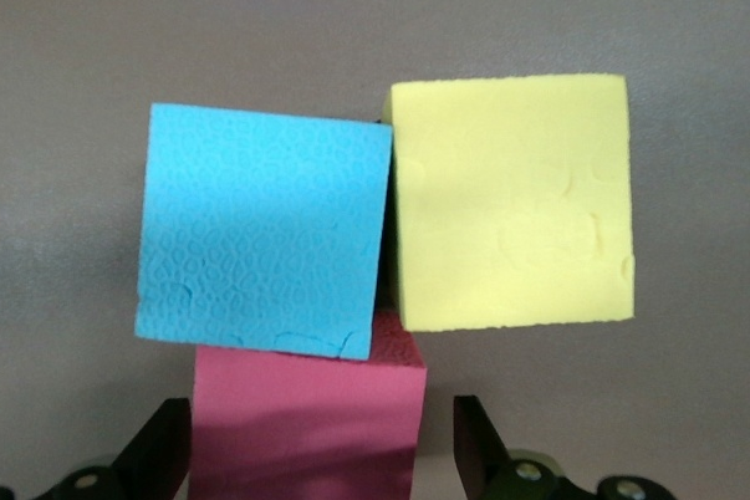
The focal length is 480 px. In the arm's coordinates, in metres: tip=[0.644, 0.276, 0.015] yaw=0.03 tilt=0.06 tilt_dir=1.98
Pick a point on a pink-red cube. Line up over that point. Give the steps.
Pink-red cube: pixel (310, 434)
Going straight down, the gripper lands at: (323, 406)
Offset right in the image ≈ 0.000 m
Offset up in the image ≈ 0.011 m (as if seen from straight overhead; perspective puts the point's pixel below the landing spot)
Image right, in the arm's axes = (cos(yaw), sin(yaw)) = (cos(0.03), sin(0.03)) = (1.000, 0.030)
Image up, in the arm's axes = (-sin(yaw), cos(yaw)) = (-0.030, 1.000)
Move = offset right · image right + offset up · image up = 0.000 · (1.000, 0.030) + 0.011 · (-0.030, 1.000) = (0.000, 0.011) m
New position = tip + move = (0.644, 0.276) + (0.000, 0.011) = (0.644, 0.287) m
Distance to move = √(0.000² + 0.011²) = 0.011 m
Already lined up (within 0.02 m)? 0.011 < 0.02, so yes
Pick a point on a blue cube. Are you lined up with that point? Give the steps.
Blue cube: pixel (264, 229)
Going straight down, the gripper lands at: (323, 406)
Offset right in the image ≈ -0.010 m
Offset up in the image ≈ 0.063 m
Image right, in the arm's axes = (cos(yaw), sin(yaw)) = (cos(0.03), sin(0.03)) = (1.000, 0.030)
Image up, in the arm's axes = (-sin(yaw), cos(yaw)) = (-0.030, 1.000)
Move = offset right · image right + offset up · image up = -0.010 · (1.000, 0.030) + 0.063 · (-0.030, 1.000) = (-0.012, 0.063) m
New position = tip + move = (0.644, 0.276) + (-0.012, 0.063) = (0.632, 0.339) m
Distance to move = √((-0.012)² + 0.063²) = 0.064 m
Lined up (within 0.02 m)? 0.064 ≥ 0.02, so no
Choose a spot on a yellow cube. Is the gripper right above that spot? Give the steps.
Yellow cube: pixel (513, 199)
Going straight down, the gripper lands at: (323, 406)
Offset right in the image ≈ 0.050 m
Offset up in the image ≈ 0.070 m
Image right, in the arm's axes = (cos(yaw), sin(yaw)) = (cos(0.03), sin(0.03)) = (1.000, 0.030)
Image up, in the arm's axes = (-sin(yaw), cos(yaw)) = (-0.030, 1.000)
Move = offset right · image right + offset up · image up = 0.050 · (1.000, 0.030) + 0.070 · (-0.030, 1.000) = (0.048, 0.072) m
New position = tip + move = (0.644, 0.276) + (0.048, 0.072) = (0.692, 0.348) m
Distance to move = √(0.048² + 0.072²) = 0.087 m
Lined up (within 0.02 m)? 0.087 ≥ 0.02, so no
